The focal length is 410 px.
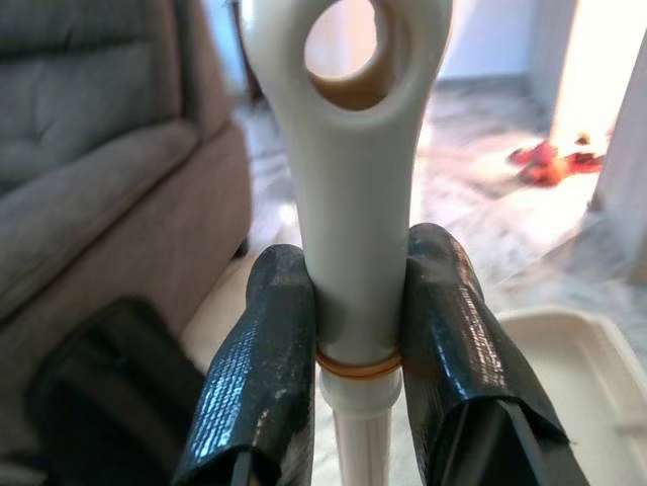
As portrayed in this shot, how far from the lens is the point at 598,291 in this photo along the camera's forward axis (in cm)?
111.6

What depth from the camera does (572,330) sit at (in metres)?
0.449

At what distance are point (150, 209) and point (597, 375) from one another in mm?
824

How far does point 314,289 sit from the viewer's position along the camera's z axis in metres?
0.082

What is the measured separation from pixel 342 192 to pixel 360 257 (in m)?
0.013

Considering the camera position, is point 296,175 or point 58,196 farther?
point 58,196

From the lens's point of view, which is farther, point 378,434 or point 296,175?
point 378,434

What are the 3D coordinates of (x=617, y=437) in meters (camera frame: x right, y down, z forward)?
(0.252, 0.172, 0.363)

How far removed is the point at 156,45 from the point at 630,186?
1264mm

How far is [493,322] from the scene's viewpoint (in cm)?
6.9

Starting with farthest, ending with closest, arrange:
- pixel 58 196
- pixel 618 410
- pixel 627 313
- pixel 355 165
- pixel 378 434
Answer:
pixel 627 313 > pixel 58 196 > pixel 618 410 > pixel 378 434 > pixel 355 165

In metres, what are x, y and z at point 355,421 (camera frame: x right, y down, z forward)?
(0.007, 0.048, 0.109)

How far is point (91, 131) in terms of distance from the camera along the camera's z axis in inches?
36.63

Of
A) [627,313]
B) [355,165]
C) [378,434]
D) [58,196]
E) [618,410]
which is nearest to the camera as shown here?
[355,165]

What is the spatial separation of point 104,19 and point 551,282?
1279 mm

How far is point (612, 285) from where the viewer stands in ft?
3.719

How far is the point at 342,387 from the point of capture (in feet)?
0.315

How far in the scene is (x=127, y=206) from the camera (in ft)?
2.751

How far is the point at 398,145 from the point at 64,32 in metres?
1.087

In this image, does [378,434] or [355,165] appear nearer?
[355,165]

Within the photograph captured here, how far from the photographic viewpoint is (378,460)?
13.7 cm

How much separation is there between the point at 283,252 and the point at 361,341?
2.6cm

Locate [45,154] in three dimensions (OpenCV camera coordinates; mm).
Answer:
(-679, -208, 979)
